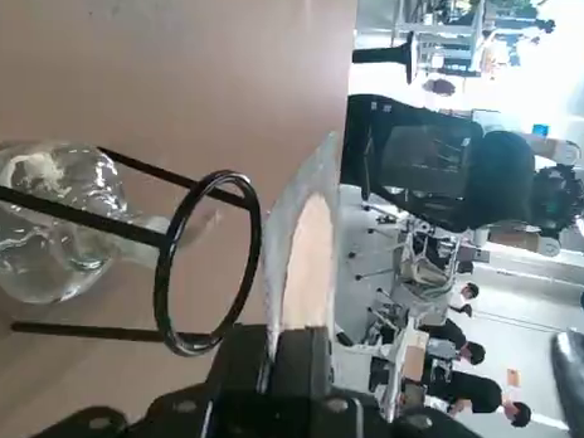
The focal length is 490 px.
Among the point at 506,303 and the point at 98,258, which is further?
the point at 506,303

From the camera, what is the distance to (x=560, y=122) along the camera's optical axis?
5095mm

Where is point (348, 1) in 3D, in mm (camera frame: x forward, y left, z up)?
(695, -82, 318)

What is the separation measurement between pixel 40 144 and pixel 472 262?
6.493 metres

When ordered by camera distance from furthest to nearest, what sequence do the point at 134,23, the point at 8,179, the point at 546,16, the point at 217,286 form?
the point at 546,16, the point at 217,286, the point at 134,23, the point at 8,179

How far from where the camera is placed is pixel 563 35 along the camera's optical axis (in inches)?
192.79

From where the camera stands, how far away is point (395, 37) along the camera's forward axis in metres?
4.178

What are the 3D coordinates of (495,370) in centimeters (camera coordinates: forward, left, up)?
(554.5, -232.4, -173.3)

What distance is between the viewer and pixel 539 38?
16.297 feet

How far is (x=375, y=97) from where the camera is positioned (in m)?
1.791

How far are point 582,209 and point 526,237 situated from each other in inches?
10.55

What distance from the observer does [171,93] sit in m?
0.361

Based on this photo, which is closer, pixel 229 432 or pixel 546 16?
pixel 229 432

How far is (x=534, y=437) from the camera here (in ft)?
15.425

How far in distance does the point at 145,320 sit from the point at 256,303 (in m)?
0.200

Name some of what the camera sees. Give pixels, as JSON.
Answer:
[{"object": "net", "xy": [302, 248]}, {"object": "tripod ring", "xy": [204, 267]}, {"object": "small clear glass vessel", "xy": [34, 223]}]

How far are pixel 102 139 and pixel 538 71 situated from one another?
5695 millimetres

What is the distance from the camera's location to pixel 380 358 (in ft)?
8.396
